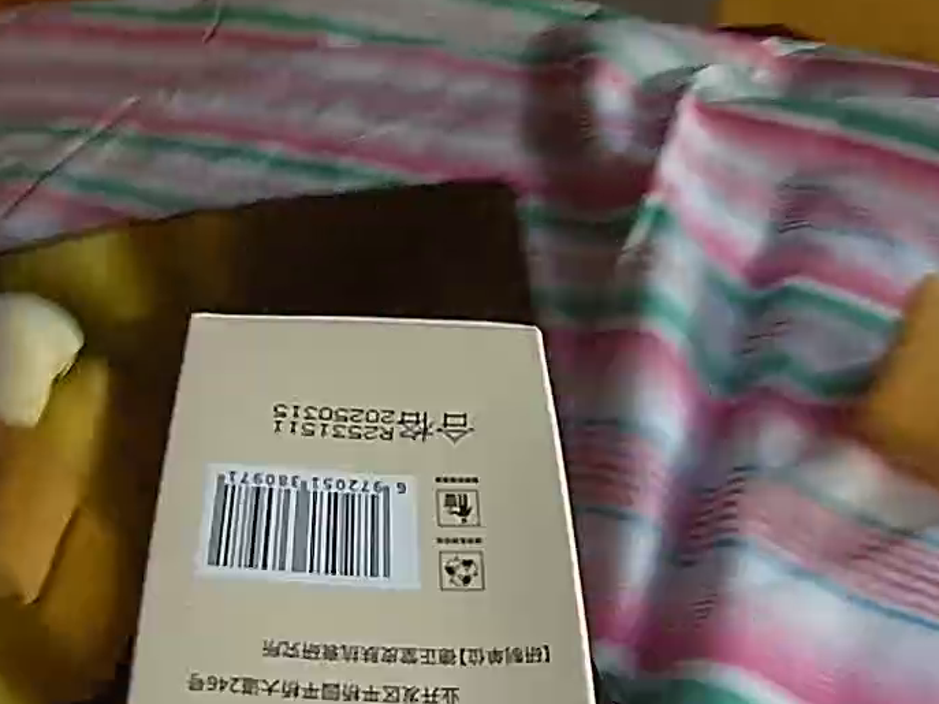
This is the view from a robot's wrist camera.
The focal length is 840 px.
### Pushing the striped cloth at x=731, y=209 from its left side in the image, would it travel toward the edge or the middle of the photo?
the edge

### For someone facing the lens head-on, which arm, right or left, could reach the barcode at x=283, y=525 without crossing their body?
right

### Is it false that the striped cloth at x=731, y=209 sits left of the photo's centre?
yes

